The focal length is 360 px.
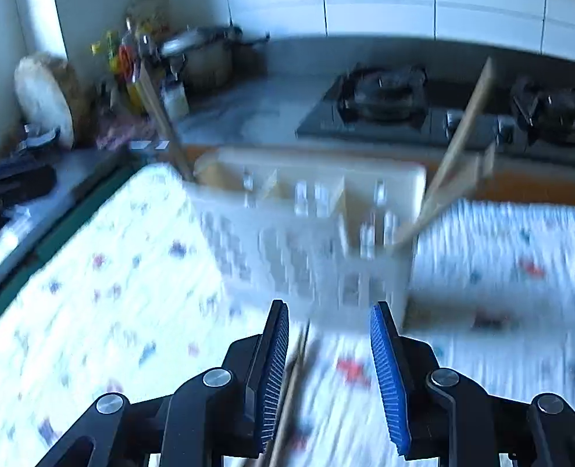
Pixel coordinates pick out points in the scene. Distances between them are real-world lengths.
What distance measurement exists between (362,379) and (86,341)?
0.988ft

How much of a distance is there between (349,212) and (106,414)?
26.2 centimetres

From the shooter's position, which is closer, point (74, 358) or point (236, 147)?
point (74, 358)

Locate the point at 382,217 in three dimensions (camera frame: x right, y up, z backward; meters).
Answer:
(0.079, 0.013, -0.292)

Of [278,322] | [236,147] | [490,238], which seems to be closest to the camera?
[278,322]

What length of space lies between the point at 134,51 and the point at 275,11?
0.455m

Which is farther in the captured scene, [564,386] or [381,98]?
[381,98]

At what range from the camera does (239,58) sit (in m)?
1.088

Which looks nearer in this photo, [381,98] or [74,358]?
[74,358]

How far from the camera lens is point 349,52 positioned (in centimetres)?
95.8

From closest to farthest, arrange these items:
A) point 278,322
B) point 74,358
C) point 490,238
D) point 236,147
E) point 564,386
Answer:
point 278,322
point 564,386
point 74,358
point 490,238
point 236,147

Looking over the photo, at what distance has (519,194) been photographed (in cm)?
44.8

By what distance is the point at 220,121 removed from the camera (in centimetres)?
81.9

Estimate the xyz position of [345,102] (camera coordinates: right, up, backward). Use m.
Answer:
(0.127, 0.298, -0.769)

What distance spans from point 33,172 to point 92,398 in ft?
0.822

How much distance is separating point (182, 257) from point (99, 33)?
932 millimetres

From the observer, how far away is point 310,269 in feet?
0.925

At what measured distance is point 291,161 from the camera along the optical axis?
29.9cm

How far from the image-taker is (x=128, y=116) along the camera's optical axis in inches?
33.99

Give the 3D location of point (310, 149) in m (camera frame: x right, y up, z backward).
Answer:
(0.041, 0.154, -0.644)

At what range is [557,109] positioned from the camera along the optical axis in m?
0.594

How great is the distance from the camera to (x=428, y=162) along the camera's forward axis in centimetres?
56.4

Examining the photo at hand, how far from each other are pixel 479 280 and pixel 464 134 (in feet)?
0.707
